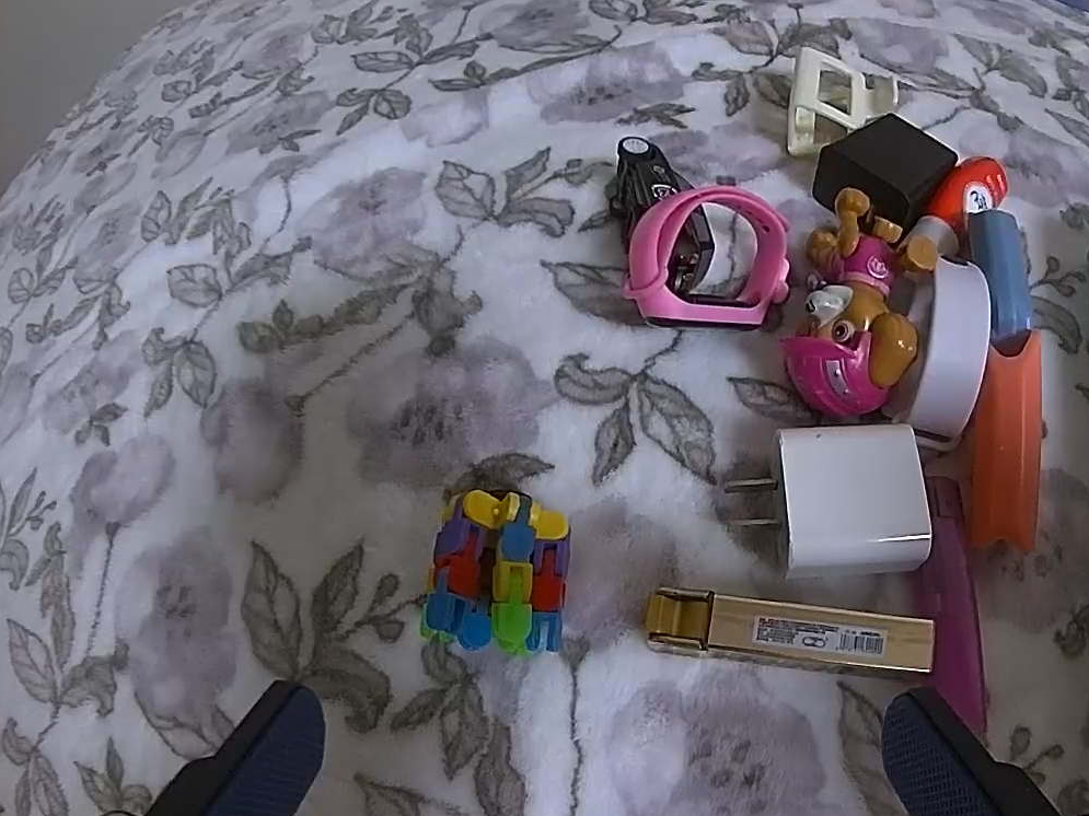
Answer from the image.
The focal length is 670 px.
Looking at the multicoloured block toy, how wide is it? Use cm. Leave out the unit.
4

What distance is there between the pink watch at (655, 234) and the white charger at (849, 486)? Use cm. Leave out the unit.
9

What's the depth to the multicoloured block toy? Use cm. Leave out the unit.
17

